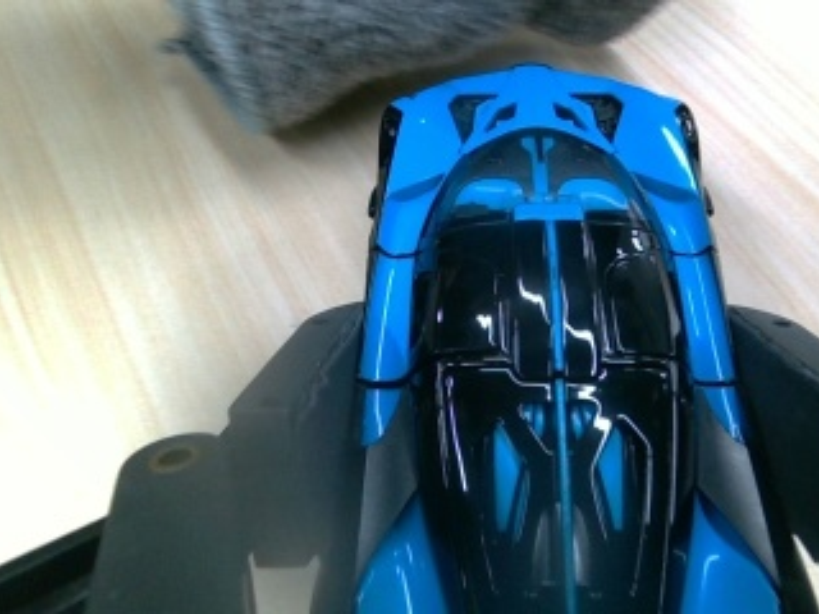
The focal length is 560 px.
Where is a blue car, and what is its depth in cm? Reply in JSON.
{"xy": [543, 359], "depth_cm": 7.1}
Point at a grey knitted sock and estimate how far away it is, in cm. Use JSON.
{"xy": [285, 52], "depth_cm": 14.3}
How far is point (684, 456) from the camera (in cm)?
6.9
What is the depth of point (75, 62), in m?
0.199
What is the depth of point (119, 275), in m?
0.160
